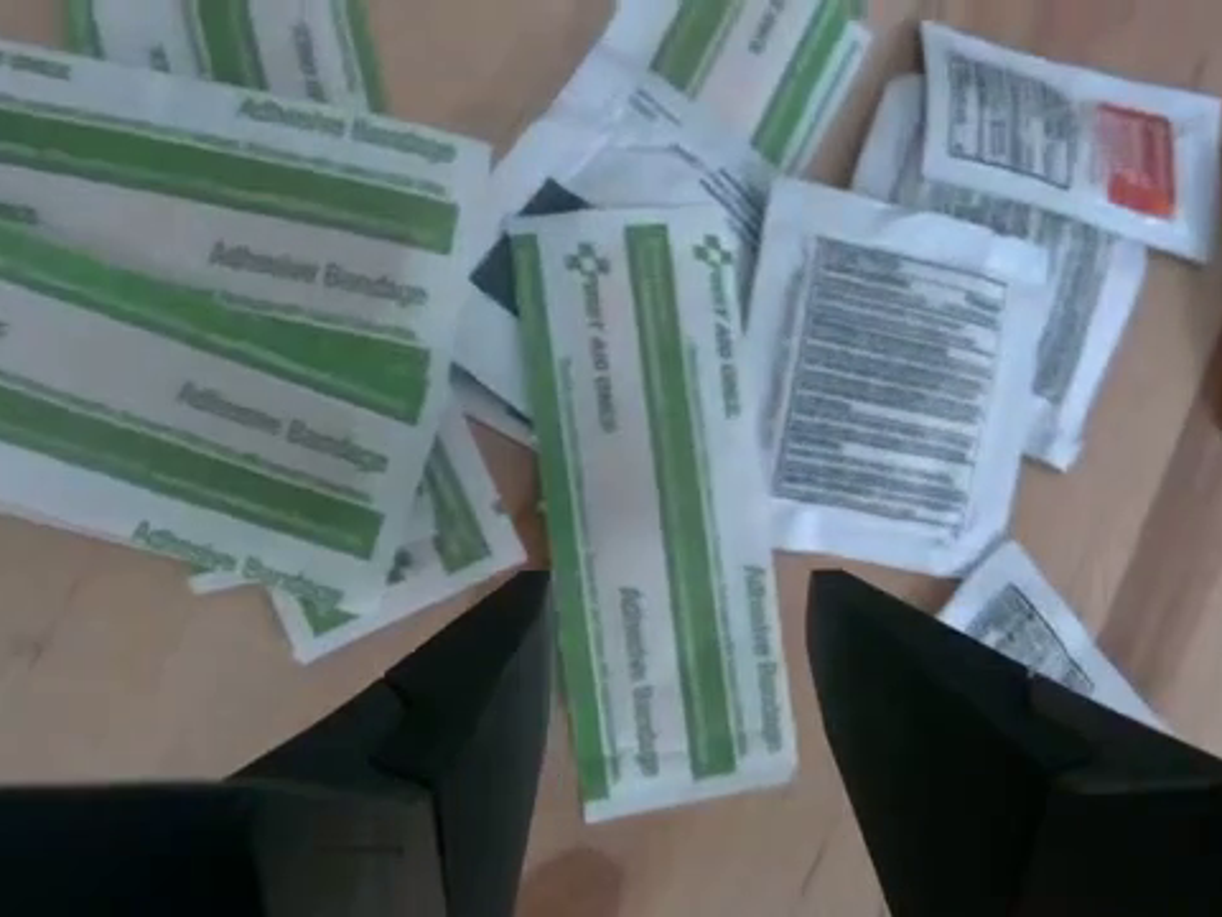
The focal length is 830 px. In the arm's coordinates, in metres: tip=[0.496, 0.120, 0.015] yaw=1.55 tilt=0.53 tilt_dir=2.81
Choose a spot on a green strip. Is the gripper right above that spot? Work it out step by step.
Green strip: pixel (670, 497)
Spot straight below the gripper: (663, 594)
Gap right in the picture ≈ 0.002 m
Gap up in the picture ≈ 0.015 m
Picture right, in the arm's axes = (cos(yaw), sin(yaw)) = (cos(1.55), sin(1.55)) = (0.021, 1.000)
Picture up, in the arm's axes = (-sin(yaw), cos(yaw)) = (-1.000, 0.021)
Move = gap right × picture right + gap up × picture up = 0.002 × (0.021, 1.000) + 0.015 × (-1.000, 0.021) = (-0.015, 0.002) m
New position = tip + move = (0.496, 0.120) + (-0.015, 0.002) = (0.481, 0.122) m
Distance to move = √((-0.015)² + 0.002²) = 0.015 m
Lined up (within 0.02 m)? 0.015 < 0.02, so yes
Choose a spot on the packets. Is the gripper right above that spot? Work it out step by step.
Packets: pixel (421, 383)
Spot straight below the gripper: (663, 594)
Gap right in the picture ≈ -0.036 m
Gap up in the picture ≈ 0.029 m
Picture right, in the arm's axes = (cos(yaw), sin(yaw)) = (cos(1.55), sin(1.55)) = (0.021, 1.000)
Picture up, in the arm's axes = (-sin(yaw), cos(yaw)) = (-1.000, 0.021)
Move = gap right × picture right + gap up × picture up = -0.036 × (0.021, 1.000) + 0.029 × (-1.000, 0.021) = (-0.030, -0.035) m
New position = tip + move = (0.496, 0.120) + (-0.030, -0.035) = (0.466, 0.085) m
Distance to move = √((-0.030)² + (-0.035)²) = 0.046 m
Lined up (within 0.02 m)? 0.046 ≥ 0.02, so no
